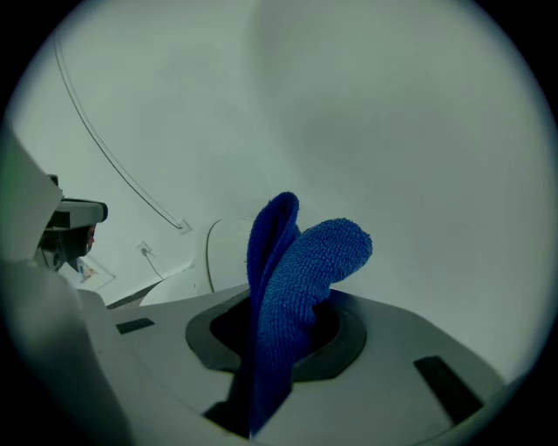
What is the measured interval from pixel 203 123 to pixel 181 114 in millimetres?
113

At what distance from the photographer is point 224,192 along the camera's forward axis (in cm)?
72.7

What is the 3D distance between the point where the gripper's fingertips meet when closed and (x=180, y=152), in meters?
0.739

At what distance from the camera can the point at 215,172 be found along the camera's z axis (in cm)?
64.6

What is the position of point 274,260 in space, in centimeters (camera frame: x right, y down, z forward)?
(-0.3, 2.5, 8.1)

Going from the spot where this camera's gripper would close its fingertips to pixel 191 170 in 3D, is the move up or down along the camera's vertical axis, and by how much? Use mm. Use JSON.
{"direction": "up", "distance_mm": 316}

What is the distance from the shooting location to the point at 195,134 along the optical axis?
0.502 m

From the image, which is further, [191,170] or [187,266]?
[187,266]

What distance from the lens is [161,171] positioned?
20.13 inches

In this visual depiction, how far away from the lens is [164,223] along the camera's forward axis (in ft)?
2.113

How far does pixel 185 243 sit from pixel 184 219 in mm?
184

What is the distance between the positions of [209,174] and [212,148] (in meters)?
0.138

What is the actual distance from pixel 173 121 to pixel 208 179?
13.42 inches

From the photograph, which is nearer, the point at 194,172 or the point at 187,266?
the point at 194,172

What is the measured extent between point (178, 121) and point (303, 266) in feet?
2.517

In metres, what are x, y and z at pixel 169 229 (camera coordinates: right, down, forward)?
(-0.679, 0.052, 0.677)

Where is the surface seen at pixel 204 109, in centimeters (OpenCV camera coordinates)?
(-34.8, -52.1, 45.3)

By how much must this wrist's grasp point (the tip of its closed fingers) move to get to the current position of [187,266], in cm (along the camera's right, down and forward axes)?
(-70.1, 29.2, 75.5)

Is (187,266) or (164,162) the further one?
(187,266)

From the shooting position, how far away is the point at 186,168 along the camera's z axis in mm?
568

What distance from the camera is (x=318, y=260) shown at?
0.247ft

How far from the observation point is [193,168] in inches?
22.98

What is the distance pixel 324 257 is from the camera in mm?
76
